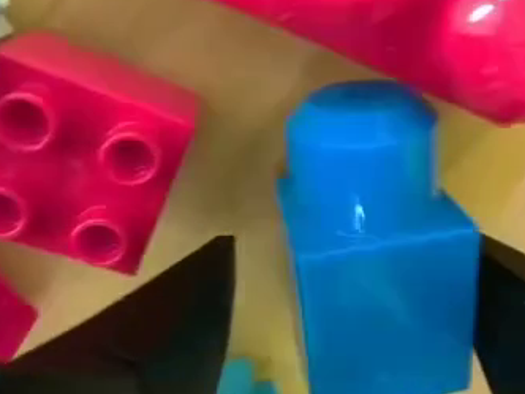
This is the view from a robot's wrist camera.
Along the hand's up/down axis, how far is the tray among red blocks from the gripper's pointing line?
28 mm up
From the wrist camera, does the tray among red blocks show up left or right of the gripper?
left
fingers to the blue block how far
around 31 mm
